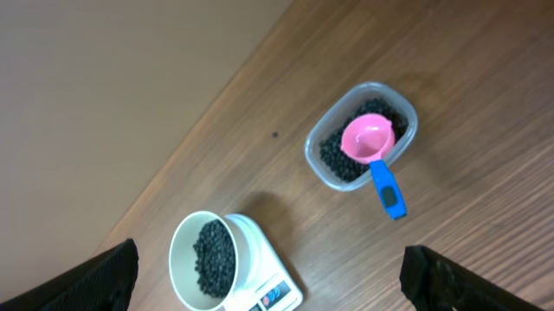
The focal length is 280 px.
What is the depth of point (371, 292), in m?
0.43
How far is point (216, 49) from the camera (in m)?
0.60
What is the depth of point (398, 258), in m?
0.41
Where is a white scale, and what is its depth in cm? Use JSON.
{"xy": [270, 293], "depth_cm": 49.3}
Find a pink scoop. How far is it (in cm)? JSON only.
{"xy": [368, 135], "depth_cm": 43.2}
